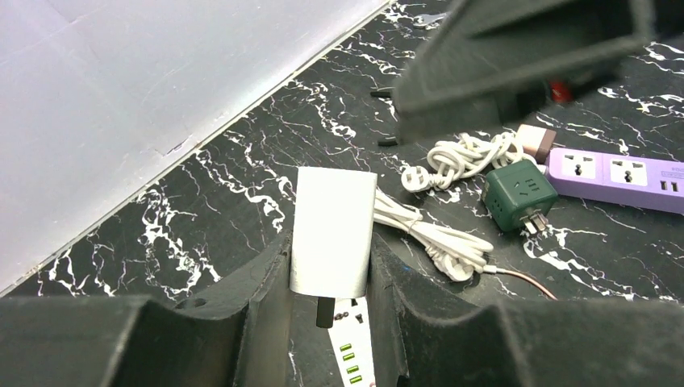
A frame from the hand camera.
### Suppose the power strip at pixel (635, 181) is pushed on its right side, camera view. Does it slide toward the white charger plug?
yes

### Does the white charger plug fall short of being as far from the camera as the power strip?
yes

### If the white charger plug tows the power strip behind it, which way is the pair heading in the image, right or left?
left

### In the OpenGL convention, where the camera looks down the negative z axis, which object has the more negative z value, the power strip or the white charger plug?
the power strip

